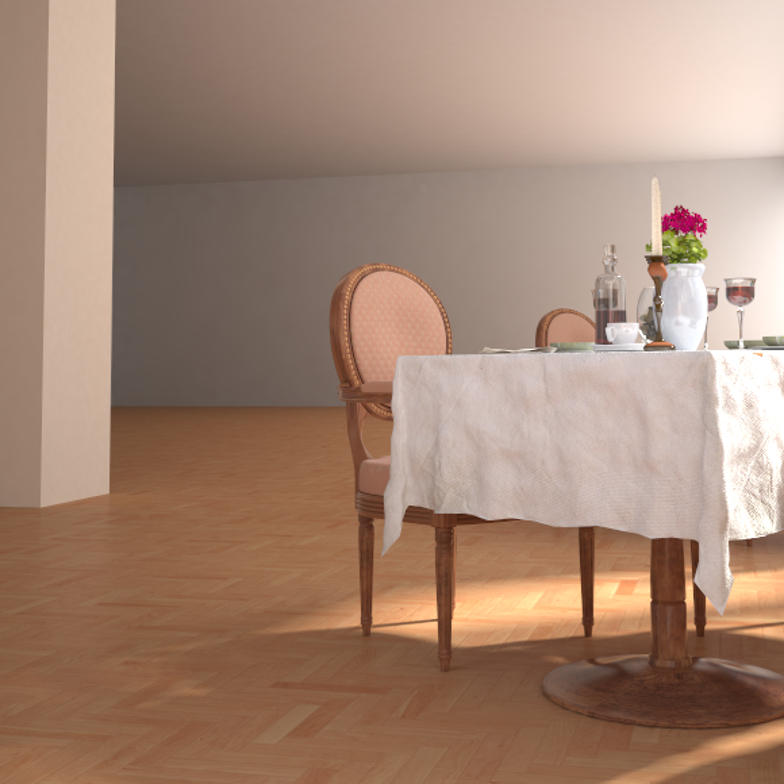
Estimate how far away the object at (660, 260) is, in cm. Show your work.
Edge pixels: (653, 178), (666, 344)
True size ≈ 31.2 cm
Apparent size = √((666 - 653)² + (344 - 178)²) = 167 px
Focal length ≈ 1200 px
Depth = focal length · true size / apparent size = 1200 · 31.2 / 167 = 224.2 cm
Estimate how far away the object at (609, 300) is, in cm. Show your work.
Edge pixels: (604, 250), (607, 343)
True size ≈ 19.1 cm
Apparent size = √((607 - 604)² + (343 - 250)²) = 93 px
Depth = focal length · true size / apparent size = 1200 · 19.1 / 93 = 246.5 cm
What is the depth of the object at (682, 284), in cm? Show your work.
Edge pixels: (683, 207), (682, 348)
True size ≈ 28.5 cm
Apparent size = √((683 - 682)² + (348 - 207)²) = 141 px
Depth = focal length · true size / apparent size = 1200 · 28.5 / 141 = 242.6 cm
